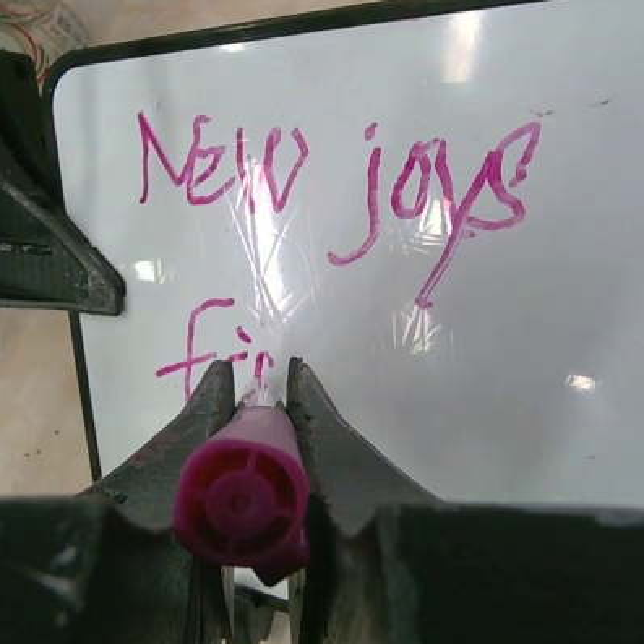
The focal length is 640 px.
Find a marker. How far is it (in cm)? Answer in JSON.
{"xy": [240, 503], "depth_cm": 6.9}
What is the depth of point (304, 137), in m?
0.19
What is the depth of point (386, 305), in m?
0.19
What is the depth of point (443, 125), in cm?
17.3
